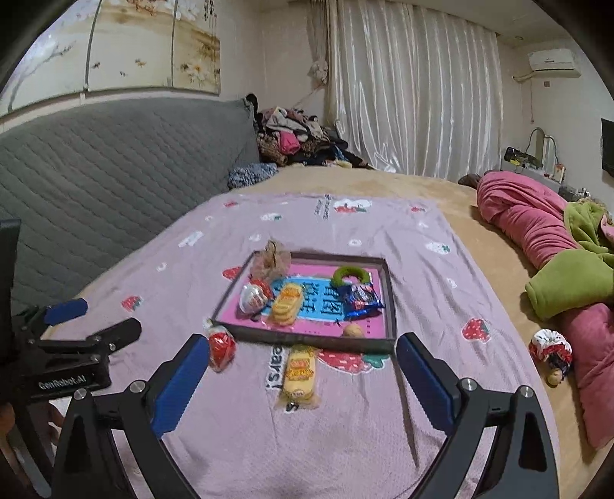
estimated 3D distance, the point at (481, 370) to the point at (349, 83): 266.0cm
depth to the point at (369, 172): 144.2cm
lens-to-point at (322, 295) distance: 45.0cm
